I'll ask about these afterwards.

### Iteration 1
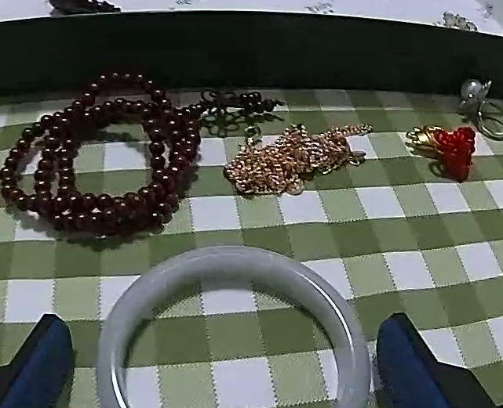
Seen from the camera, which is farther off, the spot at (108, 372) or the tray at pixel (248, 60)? the tray at pixel (248, 60)
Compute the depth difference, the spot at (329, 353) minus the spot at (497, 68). -3in
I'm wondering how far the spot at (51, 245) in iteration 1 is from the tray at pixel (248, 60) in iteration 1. 4in

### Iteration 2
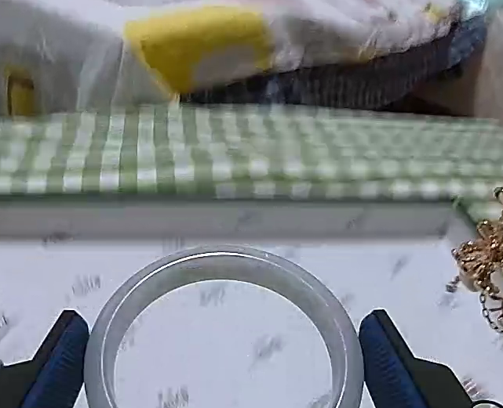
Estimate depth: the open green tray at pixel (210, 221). 12in

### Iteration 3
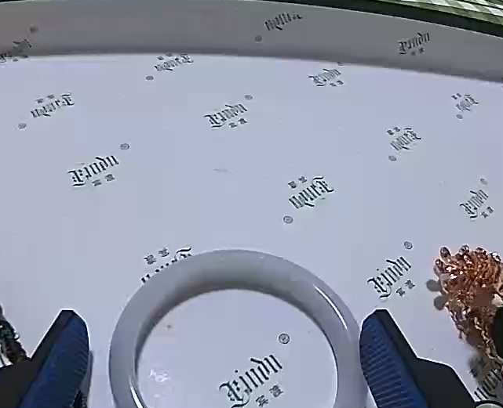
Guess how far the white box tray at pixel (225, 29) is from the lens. 8in
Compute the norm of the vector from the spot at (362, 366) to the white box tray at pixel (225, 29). 6in
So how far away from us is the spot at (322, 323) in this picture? 5in
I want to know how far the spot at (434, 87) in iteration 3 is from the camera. 9in
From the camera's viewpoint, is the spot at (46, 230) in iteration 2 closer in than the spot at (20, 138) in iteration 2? yep
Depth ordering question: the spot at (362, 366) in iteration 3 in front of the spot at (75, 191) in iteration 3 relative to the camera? yep
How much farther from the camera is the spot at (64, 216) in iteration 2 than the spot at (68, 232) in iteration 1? 5in
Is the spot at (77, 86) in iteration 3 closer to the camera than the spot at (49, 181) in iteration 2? yep
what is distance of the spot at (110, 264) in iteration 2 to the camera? 11in
